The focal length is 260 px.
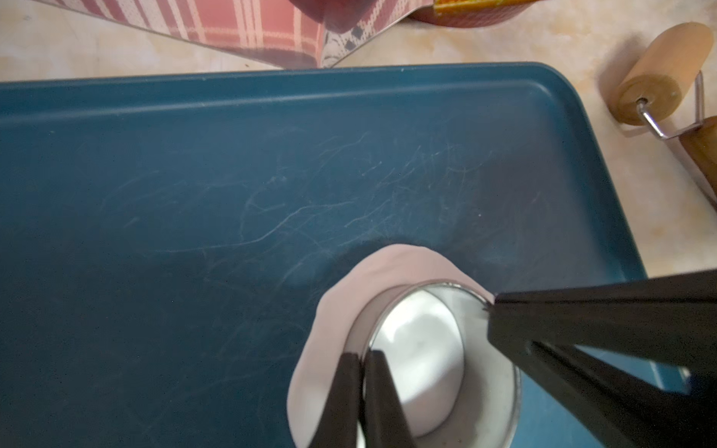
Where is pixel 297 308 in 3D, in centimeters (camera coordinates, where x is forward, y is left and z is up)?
(12.0, 2.8, -3.7)

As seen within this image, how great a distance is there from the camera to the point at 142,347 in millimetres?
102

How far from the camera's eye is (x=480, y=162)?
0.544 feet

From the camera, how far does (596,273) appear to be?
0.578 feet

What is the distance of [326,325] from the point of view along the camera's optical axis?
0.122 metres

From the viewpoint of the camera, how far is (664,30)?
0.887 ft

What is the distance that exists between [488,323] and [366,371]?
0.064 meters

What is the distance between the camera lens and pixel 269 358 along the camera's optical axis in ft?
0.373

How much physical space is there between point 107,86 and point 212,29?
2.27 inches

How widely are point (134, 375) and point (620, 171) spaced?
335 mm

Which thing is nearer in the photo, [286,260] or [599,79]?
[286,260]

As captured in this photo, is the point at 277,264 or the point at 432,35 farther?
the point at 432,35

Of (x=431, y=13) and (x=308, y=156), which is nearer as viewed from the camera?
(x=308, y=156)

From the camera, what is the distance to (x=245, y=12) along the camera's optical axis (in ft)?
0.469

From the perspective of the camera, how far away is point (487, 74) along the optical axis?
0.177 m

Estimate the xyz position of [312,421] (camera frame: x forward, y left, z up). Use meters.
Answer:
(0.112, 0.020, -0.080)

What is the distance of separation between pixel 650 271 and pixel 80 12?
1.274 ft

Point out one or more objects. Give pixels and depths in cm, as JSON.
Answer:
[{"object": "flat white dough", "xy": [334, 313], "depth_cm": 12.3}, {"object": "cup", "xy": [418, 373], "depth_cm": 12.5}, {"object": "wooden roller", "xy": [659, 75], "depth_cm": 18.9}]
